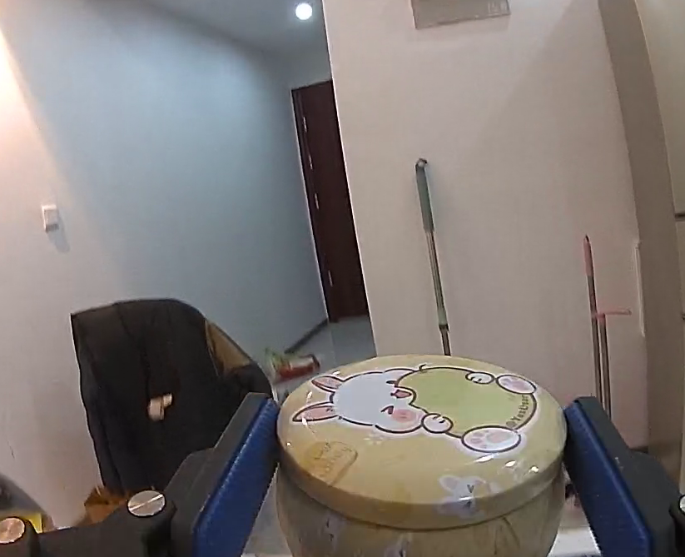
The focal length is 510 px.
farther item, the spot at pixel (136, 188) vs the spot at pixel (374, 509) = spot at pixel (136, 188)
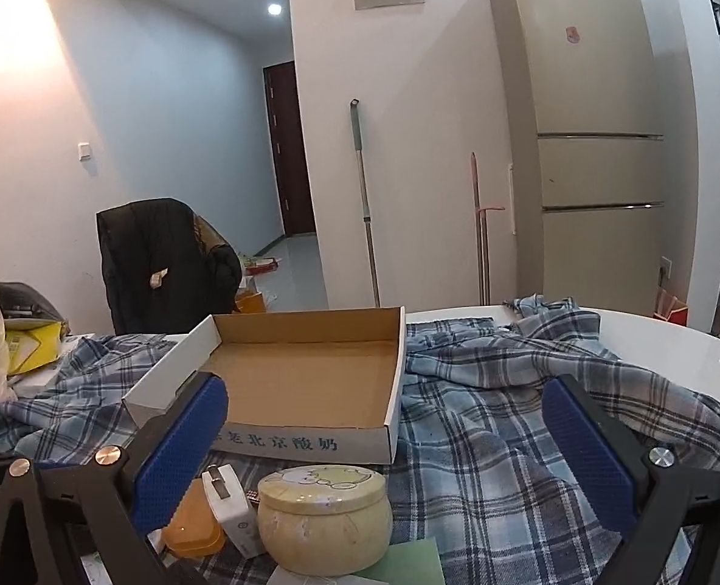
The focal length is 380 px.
farther item, the spot at pixel (447, 208) vs the spot at pixel (196, 98) = spot at pixel (196, 98)
